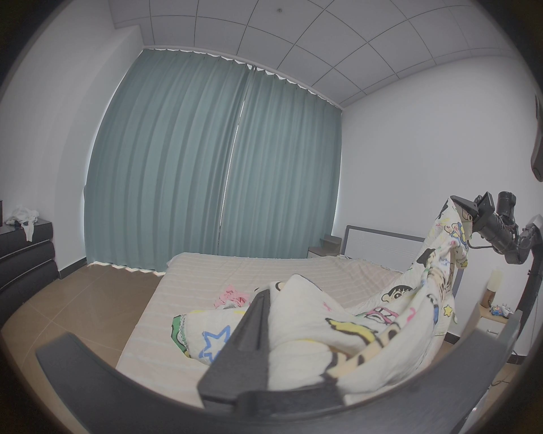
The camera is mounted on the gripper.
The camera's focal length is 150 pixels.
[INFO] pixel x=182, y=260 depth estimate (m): 1.04
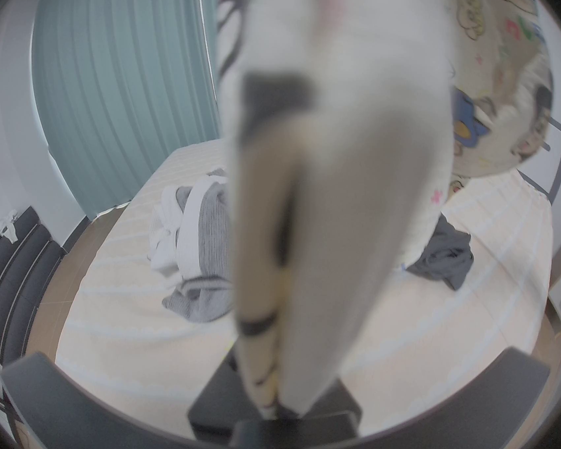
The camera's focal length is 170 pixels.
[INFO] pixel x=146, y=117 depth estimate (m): 0.98
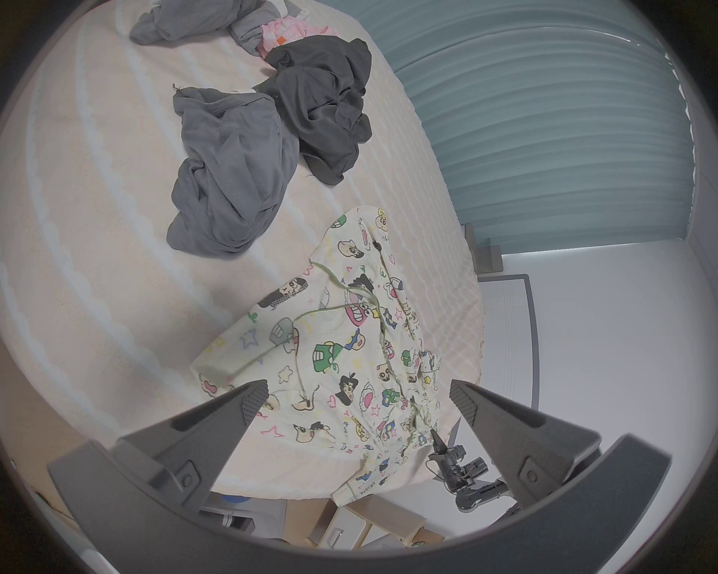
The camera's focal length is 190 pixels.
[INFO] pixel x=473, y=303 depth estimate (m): 0.91
